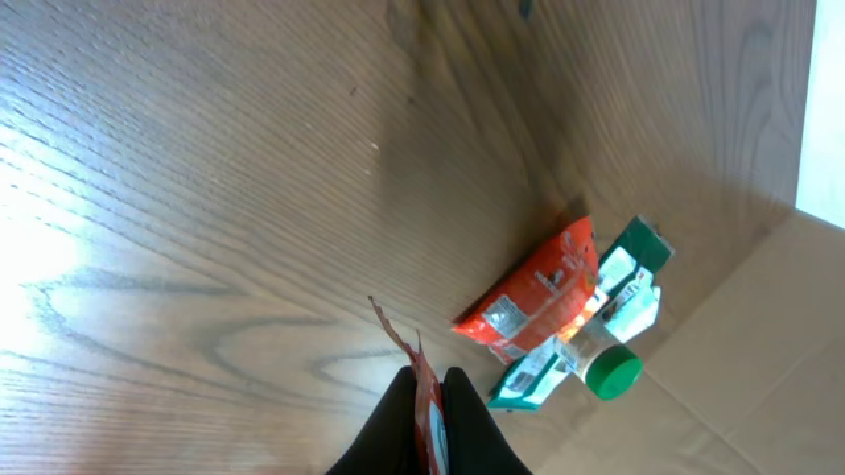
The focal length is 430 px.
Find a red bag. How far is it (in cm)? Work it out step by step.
Pixel: (523, 312)
Edges: (488, 345), (594, 248)
Apparent size = √((594 − 488)² + (345 − 248)²) = 144 px
Actual size ≈ 14.4 cm
Distance = focal length × actual size ÷ apparent size = 430 × 14.4 ÷ 144 = 43.0 cm
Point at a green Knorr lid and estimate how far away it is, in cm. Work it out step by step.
Pixel: (614, 371)
Edges: (594, 391), (633, 352)
Apparent size = √((633 − 594)² + (391 − 352)²) = 55 px
Actual size ≈ 6.3 cm
Distance = focal length × actual size ÷ apparent size = 430 × 6.3 ÷ 55 = 49.3 cm
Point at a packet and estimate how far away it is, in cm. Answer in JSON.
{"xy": [429, 428], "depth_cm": 7.4}
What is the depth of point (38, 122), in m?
0.180
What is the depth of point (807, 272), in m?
0.747
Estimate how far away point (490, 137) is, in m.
0.314
